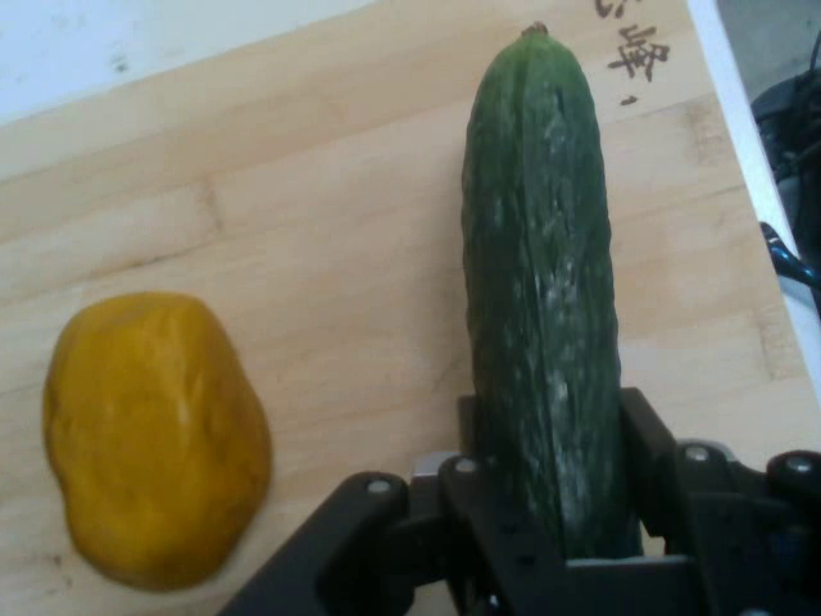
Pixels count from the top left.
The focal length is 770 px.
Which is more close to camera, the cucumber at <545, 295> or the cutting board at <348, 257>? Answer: The cucumber is closest.
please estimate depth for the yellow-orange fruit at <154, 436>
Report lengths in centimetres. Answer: Around 22.4 cm.
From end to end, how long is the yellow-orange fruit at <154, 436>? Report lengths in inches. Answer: Estimated 3.6 in.
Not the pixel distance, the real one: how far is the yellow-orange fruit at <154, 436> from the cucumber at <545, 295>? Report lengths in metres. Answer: 0.124 m
